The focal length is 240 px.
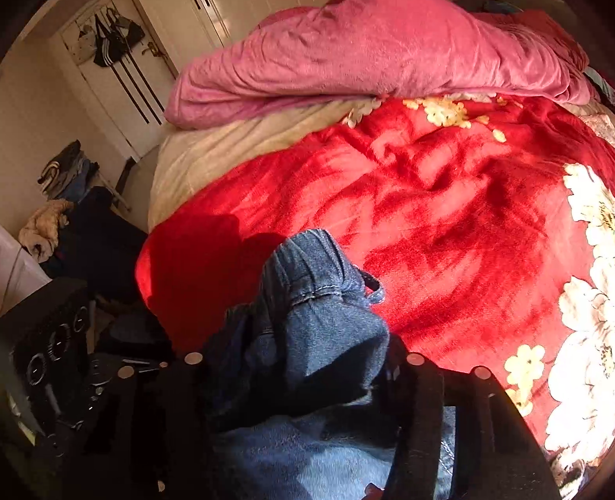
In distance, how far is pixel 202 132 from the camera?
1.273ft

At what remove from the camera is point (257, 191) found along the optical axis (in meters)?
0.215

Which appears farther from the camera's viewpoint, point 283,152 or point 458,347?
point 283,152

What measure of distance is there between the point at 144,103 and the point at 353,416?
2871 millimetres

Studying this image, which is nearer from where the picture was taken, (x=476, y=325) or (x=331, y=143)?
(x=476, y=325)

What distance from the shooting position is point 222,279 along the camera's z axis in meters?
0.180

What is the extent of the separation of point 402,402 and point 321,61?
1.118 ft

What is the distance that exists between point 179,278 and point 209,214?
0.065 metres

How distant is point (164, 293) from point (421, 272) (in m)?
0.211

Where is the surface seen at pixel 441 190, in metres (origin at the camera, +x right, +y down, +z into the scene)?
(0.105, -0.047, 0.164)

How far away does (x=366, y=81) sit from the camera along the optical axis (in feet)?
0.855

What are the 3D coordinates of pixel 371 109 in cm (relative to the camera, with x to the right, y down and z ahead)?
(7.1, -15.5, 22.7)

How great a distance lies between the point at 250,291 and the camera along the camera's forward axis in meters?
0.160

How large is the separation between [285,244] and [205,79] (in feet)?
1.183

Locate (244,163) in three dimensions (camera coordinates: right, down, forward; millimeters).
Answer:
(-68, -94, 242)

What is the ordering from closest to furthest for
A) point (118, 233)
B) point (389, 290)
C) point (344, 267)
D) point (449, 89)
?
point (344, 267) < point (389, 290) < point (449, 89) < point (118, 233)

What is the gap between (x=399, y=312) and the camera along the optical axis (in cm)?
12.6

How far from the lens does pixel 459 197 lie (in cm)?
15.6

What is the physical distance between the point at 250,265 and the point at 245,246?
2.0 centimetres

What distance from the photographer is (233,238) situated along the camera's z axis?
19.3 centimetres

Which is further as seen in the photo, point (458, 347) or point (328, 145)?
point (328, 145)

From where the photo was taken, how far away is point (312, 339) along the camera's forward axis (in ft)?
0.269

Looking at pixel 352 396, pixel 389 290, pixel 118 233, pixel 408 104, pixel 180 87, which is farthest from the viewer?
pixel 118 233
